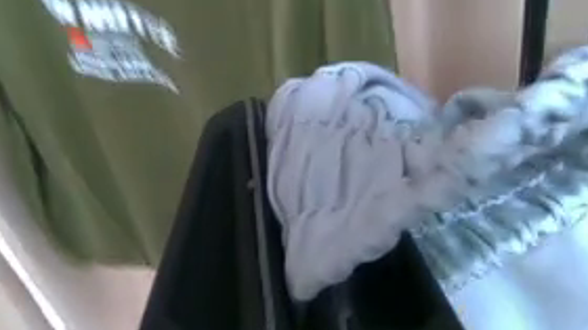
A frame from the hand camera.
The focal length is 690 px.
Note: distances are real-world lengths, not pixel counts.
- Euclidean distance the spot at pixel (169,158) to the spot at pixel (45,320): 51.5 cm
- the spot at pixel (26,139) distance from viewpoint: 74.2 cm
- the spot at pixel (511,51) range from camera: 99.4 cm
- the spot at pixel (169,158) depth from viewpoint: 54.8 cm
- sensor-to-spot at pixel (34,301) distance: 90.5 cm
